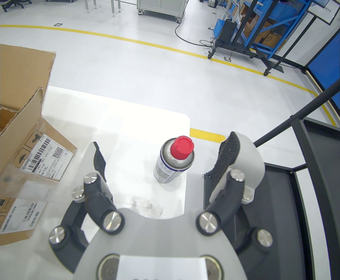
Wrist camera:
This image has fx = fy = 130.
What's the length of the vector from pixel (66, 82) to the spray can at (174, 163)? ~1.68 m.
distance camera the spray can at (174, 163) ~0.22 m.
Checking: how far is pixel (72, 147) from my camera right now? ~0.34 m.
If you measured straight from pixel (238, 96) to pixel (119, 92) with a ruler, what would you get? ~1.41 m.
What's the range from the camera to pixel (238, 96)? ~1.54 m.
